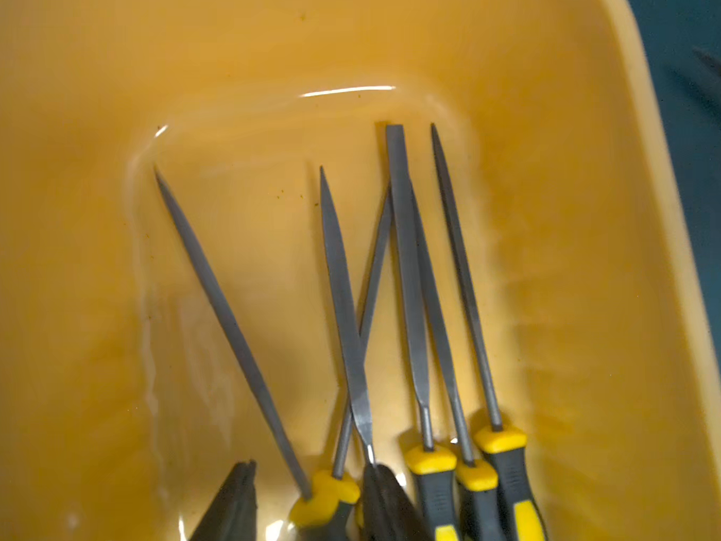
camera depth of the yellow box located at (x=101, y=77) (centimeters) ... 10.7
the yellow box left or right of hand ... left
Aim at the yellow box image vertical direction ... up
